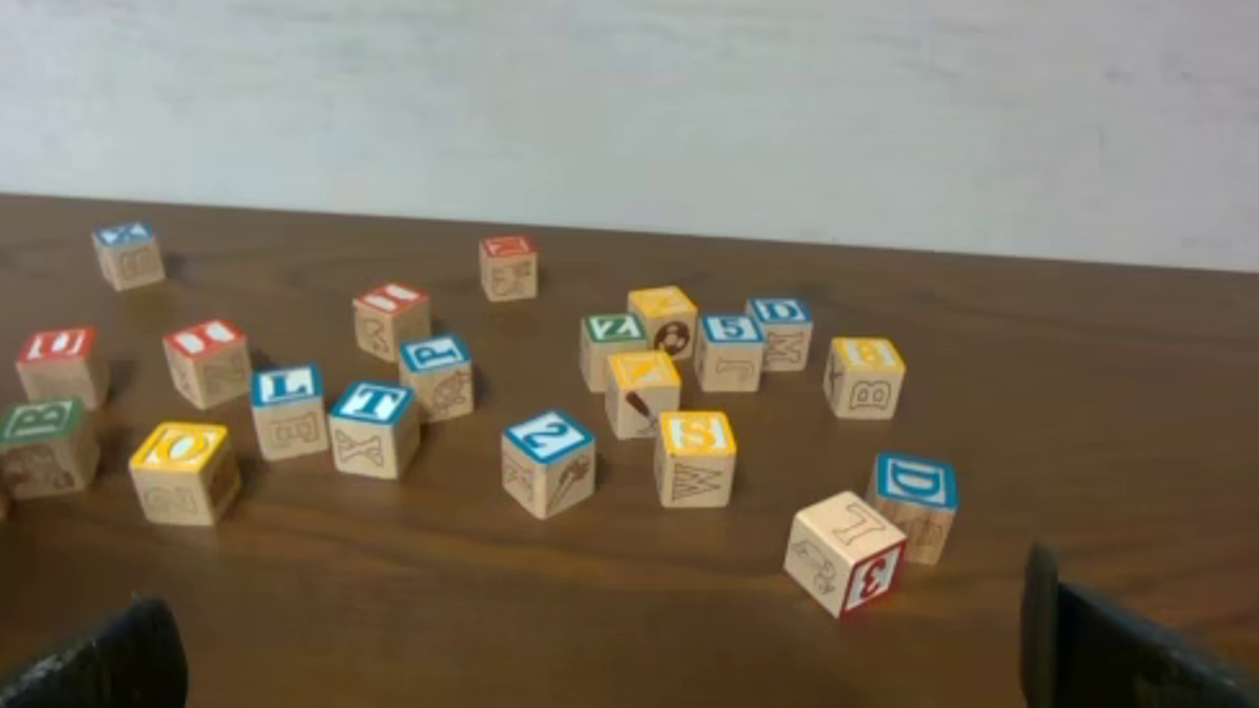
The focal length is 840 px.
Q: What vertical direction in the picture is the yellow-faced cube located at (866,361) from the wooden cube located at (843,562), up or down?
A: up
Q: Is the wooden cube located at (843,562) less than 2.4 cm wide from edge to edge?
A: no
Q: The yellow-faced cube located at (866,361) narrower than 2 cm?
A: no
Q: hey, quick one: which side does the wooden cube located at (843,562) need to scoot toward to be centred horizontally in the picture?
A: left
